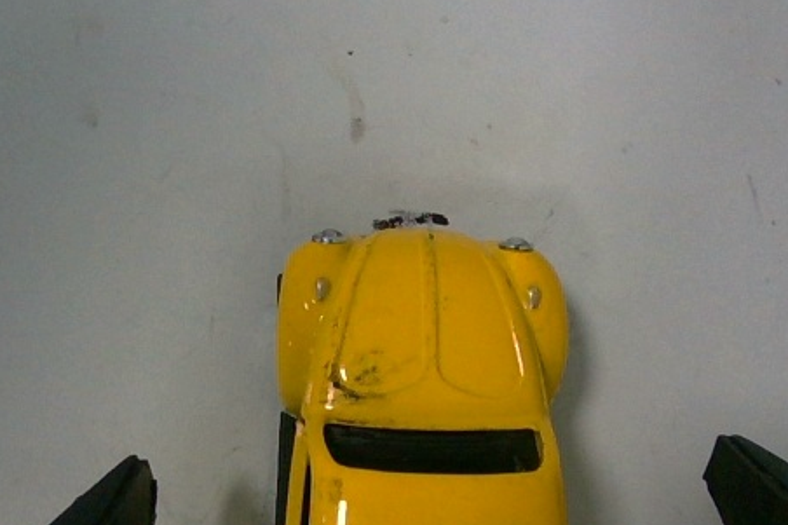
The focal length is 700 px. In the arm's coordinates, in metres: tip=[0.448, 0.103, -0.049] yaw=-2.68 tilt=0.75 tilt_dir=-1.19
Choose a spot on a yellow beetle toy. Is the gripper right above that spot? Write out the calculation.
Yellow beetle toy: pixel (424, 403)
Where the gripper would land: (400, 462)
Error right in the picture ≈ 0.003 m
Error up in the picture ≈ 0.008 m
Picture right, in the arm's axes = (cos(yaw), sin(yaw)) = (cos(-2.68), sin(-2.68)) = (-0.895, -0.445)
Picture up, in the arm's axes = (-sin(yaw), cos(yaw)) = (0.445, -0.895)
Move = error right * picture right + error up * picture up = 0.003 * (-0.895, -0.445) + 0.008 * (0.445, -0.895) = (0.001, -0.008) m
Target = tip + move = (0.448, 0.103) + (0.001, -0.008) = (0.449, 0.095) m
Length of the move = sqrt(0.001^2 + (-0.008)^2) = 0.008 m
Lined up (within 0.02 m)? 0.008 < 0.02, so yes
